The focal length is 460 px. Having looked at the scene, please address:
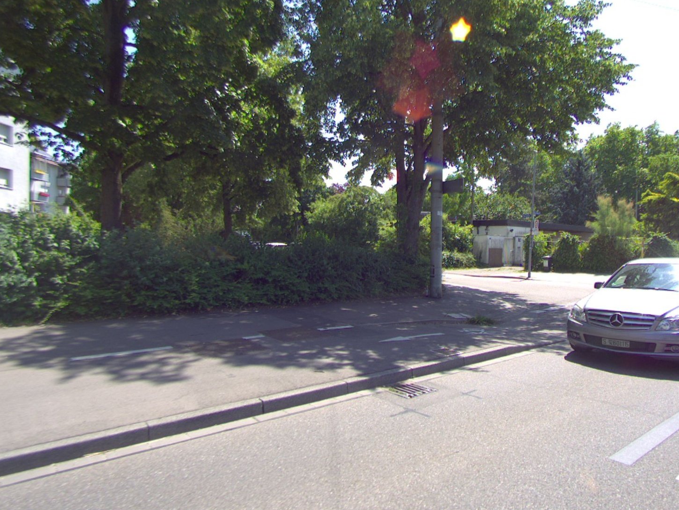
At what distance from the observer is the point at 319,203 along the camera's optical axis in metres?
46.0

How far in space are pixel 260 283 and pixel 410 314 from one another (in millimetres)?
3281

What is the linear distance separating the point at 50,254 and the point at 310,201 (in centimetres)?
3969

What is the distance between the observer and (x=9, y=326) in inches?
292

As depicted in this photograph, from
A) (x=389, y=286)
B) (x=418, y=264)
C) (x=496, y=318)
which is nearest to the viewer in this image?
(x=496, y=318)

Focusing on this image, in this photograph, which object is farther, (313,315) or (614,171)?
(614,171)

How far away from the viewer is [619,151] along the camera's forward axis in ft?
231

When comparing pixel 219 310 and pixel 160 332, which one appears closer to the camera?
pixel 160 332

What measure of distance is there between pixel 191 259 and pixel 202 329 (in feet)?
8.08

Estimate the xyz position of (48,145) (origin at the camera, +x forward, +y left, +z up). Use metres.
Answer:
(12.71, 7.64, 2.76)

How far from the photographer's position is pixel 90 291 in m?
8.17

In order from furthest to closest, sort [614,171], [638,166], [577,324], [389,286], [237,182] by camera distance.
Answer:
[614,171]
[638,166]
[237,182]
[389,286]
[577,324]

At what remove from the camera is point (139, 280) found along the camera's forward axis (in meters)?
8.31

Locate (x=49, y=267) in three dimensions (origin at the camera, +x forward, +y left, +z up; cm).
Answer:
(798, 477, -20)

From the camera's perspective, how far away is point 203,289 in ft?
30.3

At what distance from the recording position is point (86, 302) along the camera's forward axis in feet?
26.9

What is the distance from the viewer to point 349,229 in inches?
1551

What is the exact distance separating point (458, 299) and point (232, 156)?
8829mm

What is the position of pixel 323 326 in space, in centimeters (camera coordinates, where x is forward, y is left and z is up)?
(798, 26, -118)

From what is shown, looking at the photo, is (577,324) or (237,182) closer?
(577,324)

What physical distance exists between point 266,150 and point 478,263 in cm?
2131

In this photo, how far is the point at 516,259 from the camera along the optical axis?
33.8 meters

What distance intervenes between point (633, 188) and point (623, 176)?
255 cm
